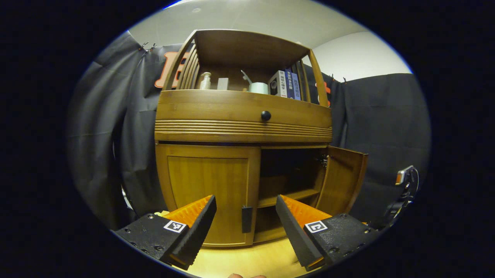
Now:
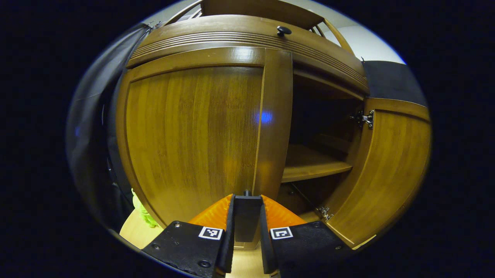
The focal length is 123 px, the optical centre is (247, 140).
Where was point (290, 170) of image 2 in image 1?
[267, 200]
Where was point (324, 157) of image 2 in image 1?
[297, 186]
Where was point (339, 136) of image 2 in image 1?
[309, 171]
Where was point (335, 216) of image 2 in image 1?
hidden
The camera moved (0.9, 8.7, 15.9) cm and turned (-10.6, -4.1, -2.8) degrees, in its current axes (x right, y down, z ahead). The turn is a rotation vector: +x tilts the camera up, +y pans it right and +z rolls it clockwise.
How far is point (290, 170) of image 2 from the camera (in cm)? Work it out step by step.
Match in image 1: (267, 200)
Lens distortion: too large to triangulate
Depth ≈ 23.2 cm
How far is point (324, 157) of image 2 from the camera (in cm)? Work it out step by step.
Match in image 1: (297, 186)
Lens distortion: too large to triangulate
Depth ≈ 31.1 cm
